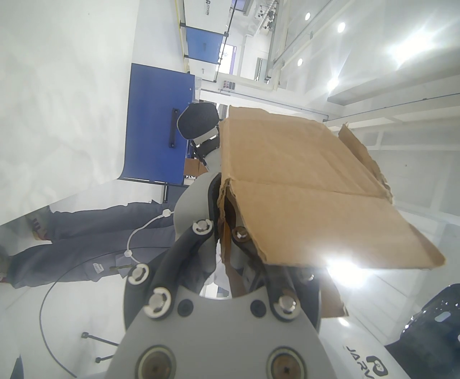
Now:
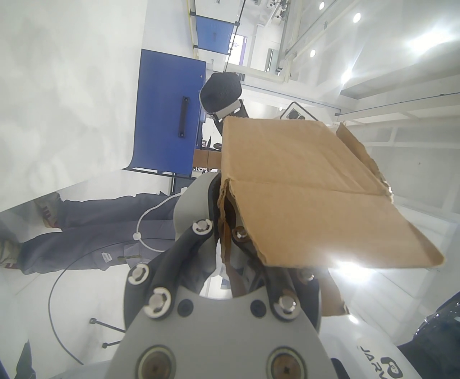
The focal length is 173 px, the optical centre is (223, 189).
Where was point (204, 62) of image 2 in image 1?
[193, 76]
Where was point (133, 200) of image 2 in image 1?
[124, 209]
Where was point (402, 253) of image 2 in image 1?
on the gripper
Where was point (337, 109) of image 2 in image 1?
[324, 115]
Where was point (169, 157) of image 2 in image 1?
[160, 166]
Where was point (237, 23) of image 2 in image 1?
[226, 34]
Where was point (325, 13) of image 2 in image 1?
[310, 23]
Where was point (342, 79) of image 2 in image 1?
[329, 86]
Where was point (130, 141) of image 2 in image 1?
[121, 153]
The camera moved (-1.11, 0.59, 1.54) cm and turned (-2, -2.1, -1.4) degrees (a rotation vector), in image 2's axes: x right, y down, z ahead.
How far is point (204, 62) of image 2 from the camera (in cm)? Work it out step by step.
In image 1: (193, 76)
Lens distortion: small
Corrected for the turn = (193, 76) rotated by (2, 2.1, 1.4) degrees = (202, 67)
Disparity in y = 67 - 62 = 5 px, too small to triangulate
Depth ≈ 58.1 cm
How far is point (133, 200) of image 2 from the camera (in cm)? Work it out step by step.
In image 1: (124, 209)
Lens distortion: small
Corrected for the turn = (124, 209) rotated by (2, 2.1, 1.4) degrees = (132, 200)
Disparity in x = 132 - 133 = -1 px, too small to triangulate
Depth ≈ 94.9 cm
